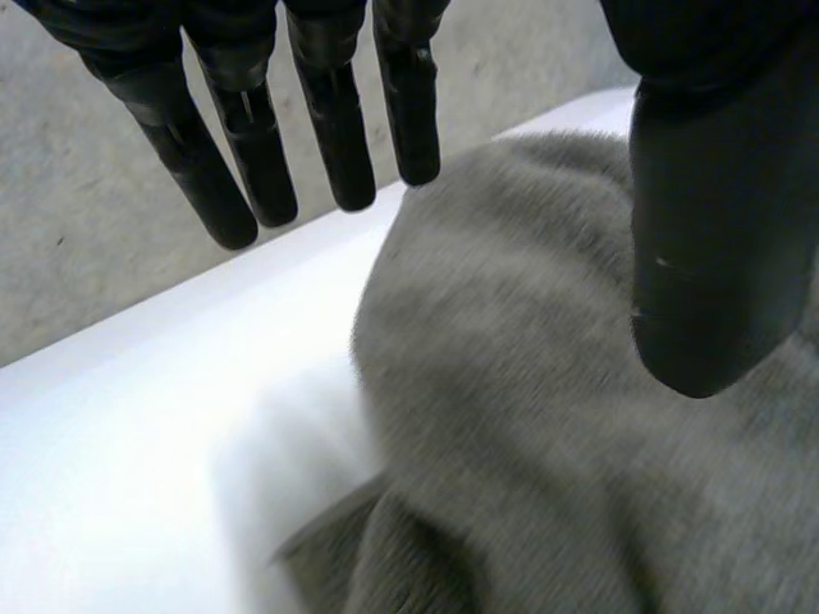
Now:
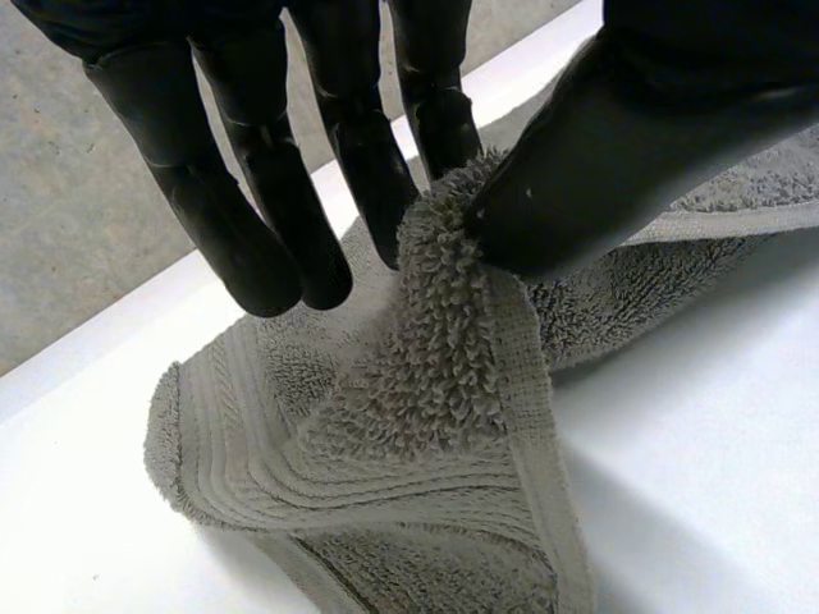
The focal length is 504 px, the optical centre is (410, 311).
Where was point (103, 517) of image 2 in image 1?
out of view
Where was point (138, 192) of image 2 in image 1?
[37, 262]
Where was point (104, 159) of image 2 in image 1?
[2, 225]
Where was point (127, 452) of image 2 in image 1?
out of view
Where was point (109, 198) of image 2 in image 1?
[1, 265]
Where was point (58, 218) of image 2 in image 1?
out of view
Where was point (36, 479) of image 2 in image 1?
out of view
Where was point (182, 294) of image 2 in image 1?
[58, 377]
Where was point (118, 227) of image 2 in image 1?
[7, 295]
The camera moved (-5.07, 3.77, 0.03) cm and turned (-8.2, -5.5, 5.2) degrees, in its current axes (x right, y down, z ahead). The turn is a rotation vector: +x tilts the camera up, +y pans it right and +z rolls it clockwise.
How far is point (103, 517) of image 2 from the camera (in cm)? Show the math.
Same point in image 1: out of view, so can't triangulate
Estimated depth: about 27.4 cm
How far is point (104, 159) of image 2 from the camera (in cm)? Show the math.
Same point in image 1: (2, 225)
Lens distortion: small
Without the rotation = (2, 225) rotated by (8.2, 5.5, -5.2) degrees = (58, 192)
Parallax in x = 58 - 104 = -46 px
Pixels from centre = 58 - 410 = -352 px
Depth = (focal length * move right - pixels from centre * move ahead) / parallax = (504 * (-5.07) - (-352) * 0.03) / (-46) = (-2555.28 - (-10.56)) / (-46) = -2544.72 / (-46) = 55.3 cm
